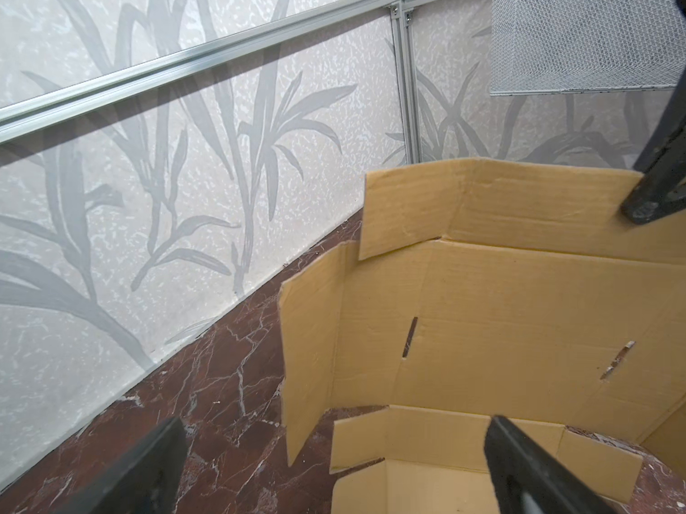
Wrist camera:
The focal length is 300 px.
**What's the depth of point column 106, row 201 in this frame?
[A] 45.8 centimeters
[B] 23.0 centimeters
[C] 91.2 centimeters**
[A]

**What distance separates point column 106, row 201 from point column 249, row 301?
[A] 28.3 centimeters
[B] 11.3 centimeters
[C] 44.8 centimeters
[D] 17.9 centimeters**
[A]

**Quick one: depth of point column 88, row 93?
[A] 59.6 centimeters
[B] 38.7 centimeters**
[B]

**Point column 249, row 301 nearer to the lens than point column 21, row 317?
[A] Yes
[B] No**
[B]

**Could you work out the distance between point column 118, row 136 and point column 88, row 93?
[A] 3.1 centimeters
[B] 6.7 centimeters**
[B]

